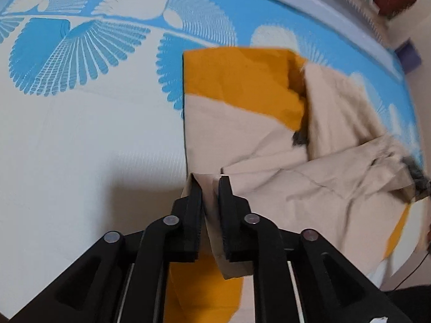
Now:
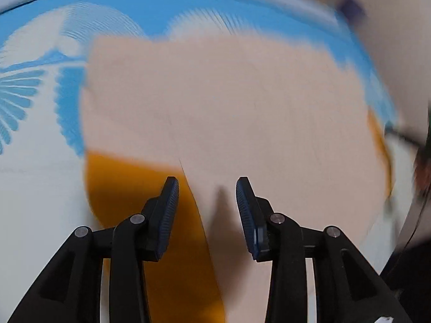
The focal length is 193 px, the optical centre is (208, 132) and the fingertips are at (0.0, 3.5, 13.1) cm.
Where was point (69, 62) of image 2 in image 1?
[172, 31]
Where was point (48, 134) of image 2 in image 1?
[147, 79]
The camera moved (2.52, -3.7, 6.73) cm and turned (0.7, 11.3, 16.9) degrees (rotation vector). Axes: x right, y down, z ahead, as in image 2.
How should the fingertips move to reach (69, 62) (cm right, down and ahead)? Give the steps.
In image 1: (172, 31)
Lens distortion: too large to triangulate
Depth ≈ 18.7 cm
Right of the camera ≈ -17.6 cm
Down from the camera ≈ -9.0 cm
Offset = (right, down, depth) - fingertips = (-17.6, -9.0, 18.7) - (0.0, 3.5, 13.1) = (-17.6, -12.5, 5.6) cm
Would closing now pinch that exact spot? no
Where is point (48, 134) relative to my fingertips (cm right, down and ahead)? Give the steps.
In image 1: (147, 79)
Lens distortion: too large to triangulate
Depth ≈ 14.9 cm
Right of the camera ≈ -16.5 cm
Down from the camera ≈ 0.2 cm
Offset = (right, down, depth) - fingertips = (-16.5, 0.2, 14.9) - (0.0, 3.5, 13.1) = (-16.5, -3.3, 1.8) cm
Would closing now pinch that exact spot? no
